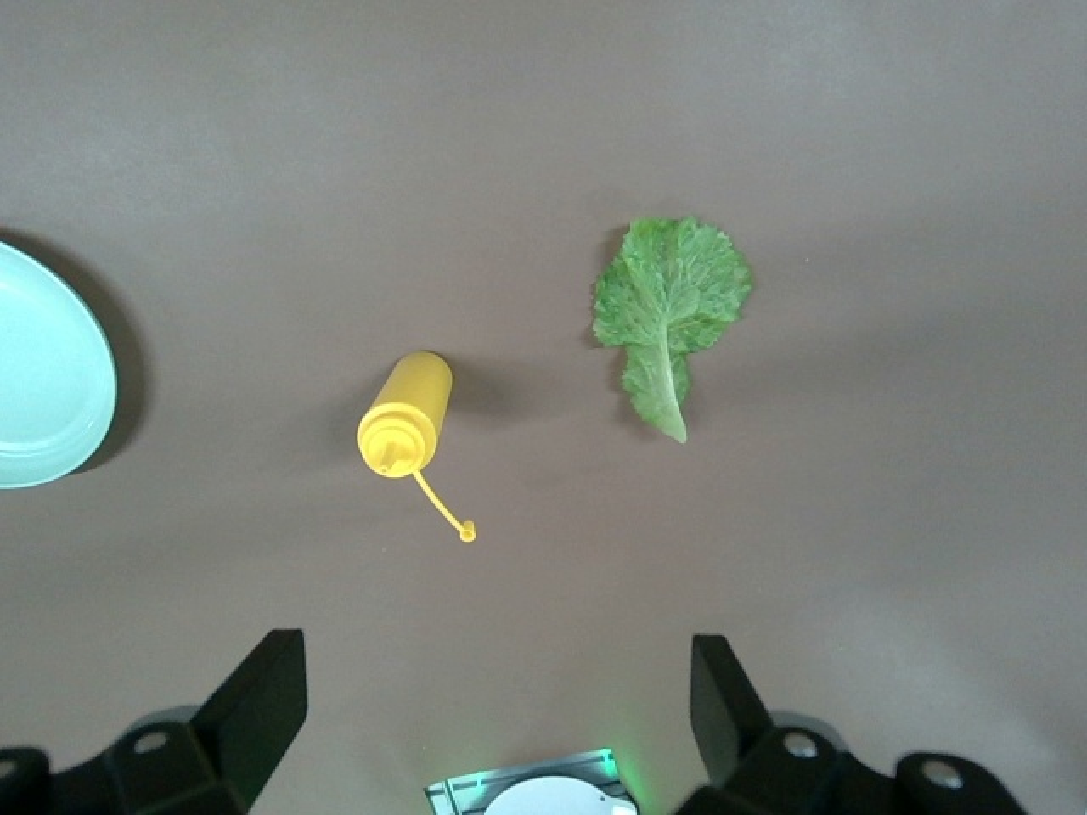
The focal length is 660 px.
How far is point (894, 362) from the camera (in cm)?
54.8
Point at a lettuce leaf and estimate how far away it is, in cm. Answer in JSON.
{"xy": [673, 287], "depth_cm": 49.5}
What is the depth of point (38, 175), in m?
0.460
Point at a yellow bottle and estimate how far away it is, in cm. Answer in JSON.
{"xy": [401, 423], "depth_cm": 38.6}
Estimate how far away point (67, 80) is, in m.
0.442
